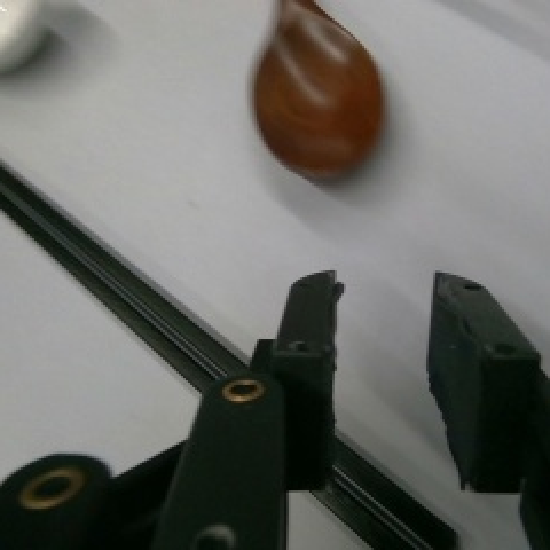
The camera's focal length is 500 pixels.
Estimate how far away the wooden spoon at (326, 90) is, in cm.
15.4
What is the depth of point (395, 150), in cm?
15.4
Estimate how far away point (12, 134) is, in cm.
17.7
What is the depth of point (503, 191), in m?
0.144
